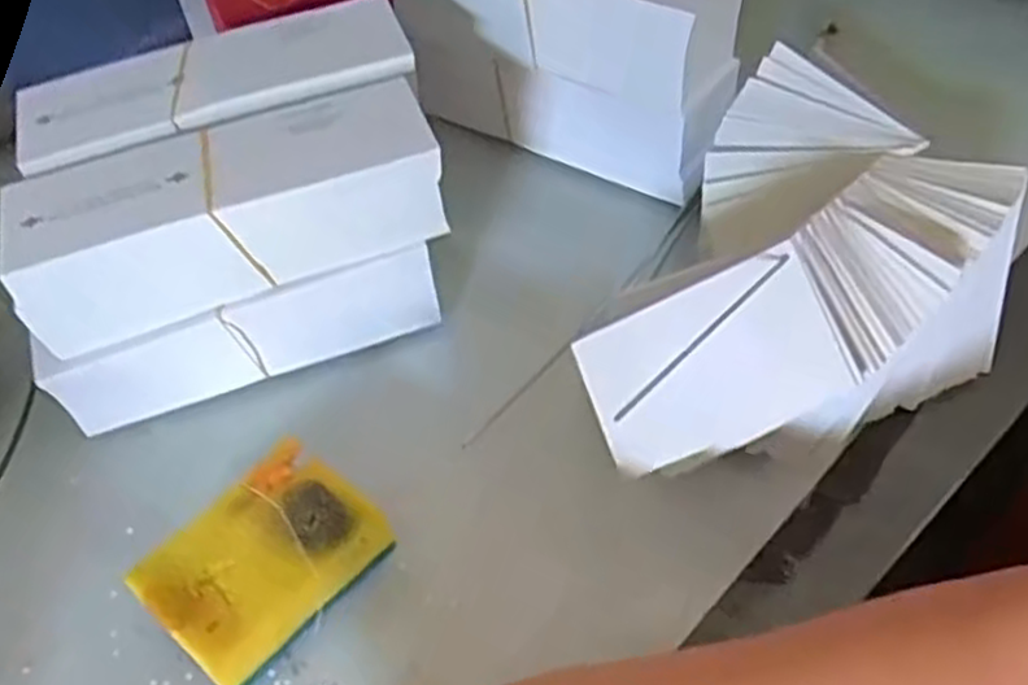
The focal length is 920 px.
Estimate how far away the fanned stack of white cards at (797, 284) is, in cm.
43.2
